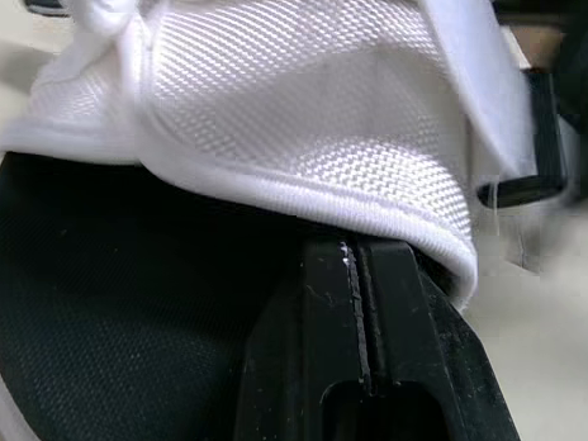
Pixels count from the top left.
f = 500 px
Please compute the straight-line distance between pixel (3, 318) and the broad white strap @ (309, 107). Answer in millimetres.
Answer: 66 millimetres.
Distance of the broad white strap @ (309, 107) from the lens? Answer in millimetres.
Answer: 82 millimetres.
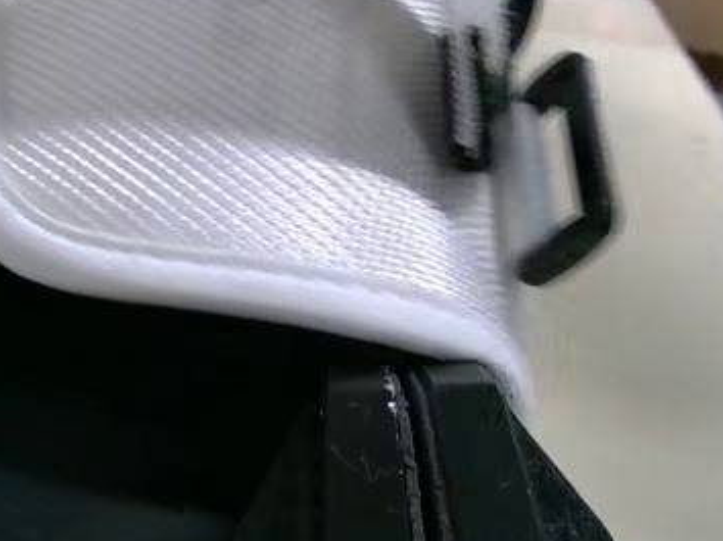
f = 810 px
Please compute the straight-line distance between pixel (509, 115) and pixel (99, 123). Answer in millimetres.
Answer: 49 millimetres.
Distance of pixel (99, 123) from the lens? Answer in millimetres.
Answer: 92 millimetres.
